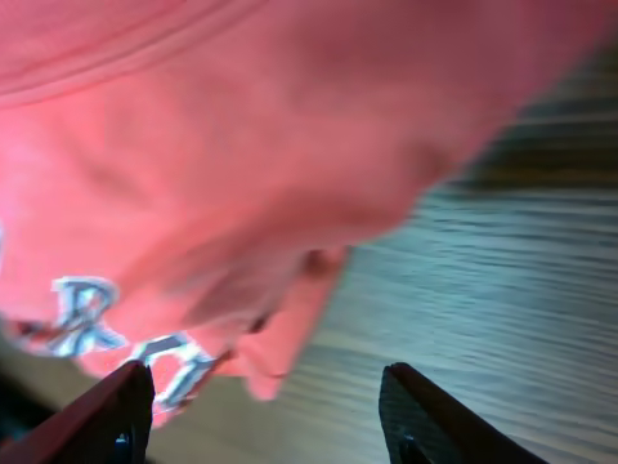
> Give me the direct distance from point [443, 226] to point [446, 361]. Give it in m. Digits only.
0.053
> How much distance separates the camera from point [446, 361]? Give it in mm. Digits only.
149
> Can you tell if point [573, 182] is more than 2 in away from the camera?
Yes
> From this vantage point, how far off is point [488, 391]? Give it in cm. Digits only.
14.8
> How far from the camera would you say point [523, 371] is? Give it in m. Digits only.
0.138
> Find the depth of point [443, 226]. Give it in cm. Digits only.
12.4
